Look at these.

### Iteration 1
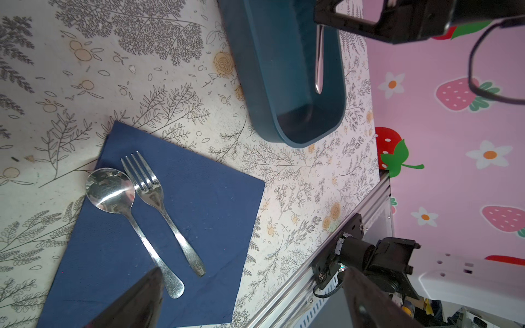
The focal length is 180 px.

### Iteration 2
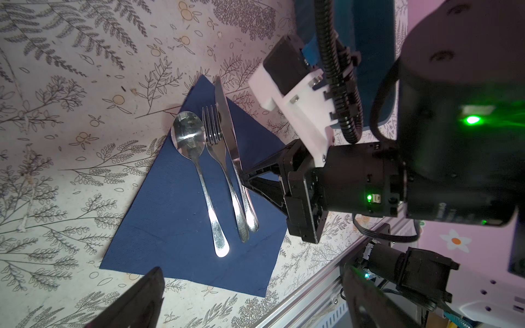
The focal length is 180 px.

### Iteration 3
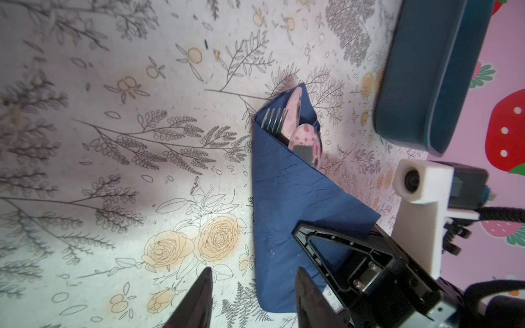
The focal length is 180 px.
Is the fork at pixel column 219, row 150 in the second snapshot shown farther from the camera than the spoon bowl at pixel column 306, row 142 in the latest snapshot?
yes
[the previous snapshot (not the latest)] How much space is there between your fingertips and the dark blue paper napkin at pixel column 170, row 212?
about 13.5 cm
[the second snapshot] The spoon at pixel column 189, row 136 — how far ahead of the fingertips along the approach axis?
about 12.5 cm
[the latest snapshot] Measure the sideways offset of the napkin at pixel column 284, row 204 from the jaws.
2.7 cm to the right
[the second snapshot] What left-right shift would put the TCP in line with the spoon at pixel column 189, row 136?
6.6 cm to the left
